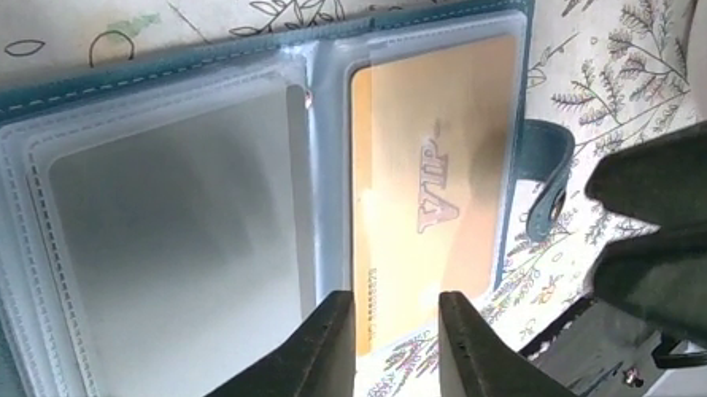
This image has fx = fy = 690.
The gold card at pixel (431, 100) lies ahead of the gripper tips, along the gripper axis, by 0.050 m.
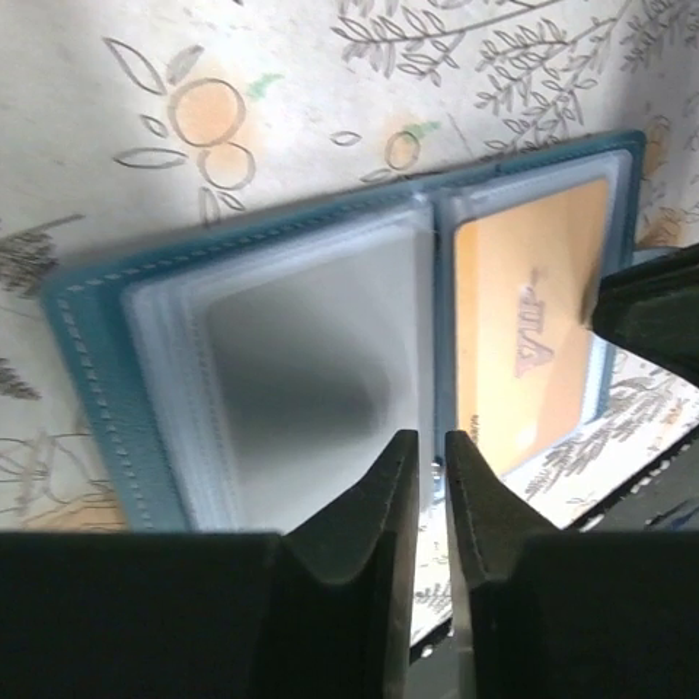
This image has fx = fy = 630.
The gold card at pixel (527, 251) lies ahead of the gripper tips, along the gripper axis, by 0.041 m.
